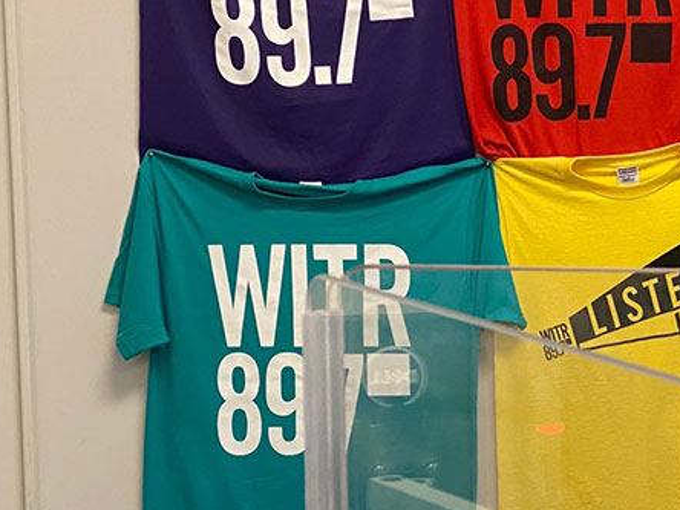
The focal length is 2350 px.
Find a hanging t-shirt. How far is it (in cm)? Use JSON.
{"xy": [250, 363], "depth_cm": 391.9}
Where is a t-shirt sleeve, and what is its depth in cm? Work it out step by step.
Location: (140, 271)
Edge pixels: (135, 356), (149, 153)
Size in the image = √((149 − 135)² + (356 − 153)²) = 203 px
True size ≈ 33.2 cm
Distance from the camera = focal length × true size ÷ size in the image = 2350 × 33.2 ÷ 203 = 384.3 cm
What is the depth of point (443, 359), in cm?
166.9
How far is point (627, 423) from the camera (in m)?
1.608
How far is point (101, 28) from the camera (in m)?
3.876
